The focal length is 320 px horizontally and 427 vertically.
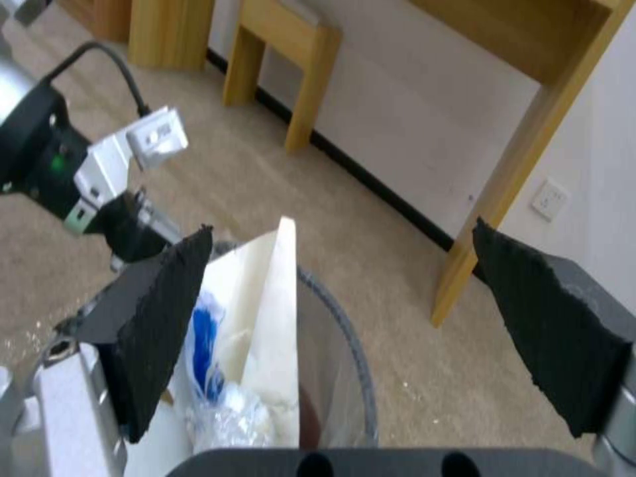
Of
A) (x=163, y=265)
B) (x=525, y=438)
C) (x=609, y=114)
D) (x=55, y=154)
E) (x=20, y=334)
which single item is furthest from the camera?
(x=609, y=114)

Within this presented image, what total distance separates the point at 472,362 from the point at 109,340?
3.384 feet

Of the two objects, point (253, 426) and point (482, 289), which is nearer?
point (253, 426)

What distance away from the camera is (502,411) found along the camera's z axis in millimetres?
855

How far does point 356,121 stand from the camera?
4.775ft

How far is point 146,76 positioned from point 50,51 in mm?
294

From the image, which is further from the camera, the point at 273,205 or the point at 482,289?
the point at 482,289

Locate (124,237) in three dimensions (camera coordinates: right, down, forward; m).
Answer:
(-0.137, -0.001, 0.227)

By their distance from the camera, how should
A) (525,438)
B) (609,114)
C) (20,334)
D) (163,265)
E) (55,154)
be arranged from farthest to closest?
1. (609,114)
2. (525,438)
3. (20,334)
4. (55,154)
5. (163,265)

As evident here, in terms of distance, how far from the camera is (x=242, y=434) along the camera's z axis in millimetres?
234

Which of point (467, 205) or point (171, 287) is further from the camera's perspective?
point (467, 205)

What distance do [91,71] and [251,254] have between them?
1.19 meters

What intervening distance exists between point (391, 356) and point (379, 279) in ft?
0.79

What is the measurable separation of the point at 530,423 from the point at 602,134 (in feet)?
2.59

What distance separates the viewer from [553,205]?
119.5cm

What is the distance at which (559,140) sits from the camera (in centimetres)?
114.8

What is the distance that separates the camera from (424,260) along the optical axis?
1.25 meters

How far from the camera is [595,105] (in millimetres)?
1086

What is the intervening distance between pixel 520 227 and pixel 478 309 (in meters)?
0.32

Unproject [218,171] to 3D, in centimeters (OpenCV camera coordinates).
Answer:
(-32.1, -16.4, 103.6)

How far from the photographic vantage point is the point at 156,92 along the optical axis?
121.6 centimetres

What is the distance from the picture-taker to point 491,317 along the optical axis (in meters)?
1.17

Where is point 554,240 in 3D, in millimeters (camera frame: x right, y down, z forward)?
(895, 4, 1215)
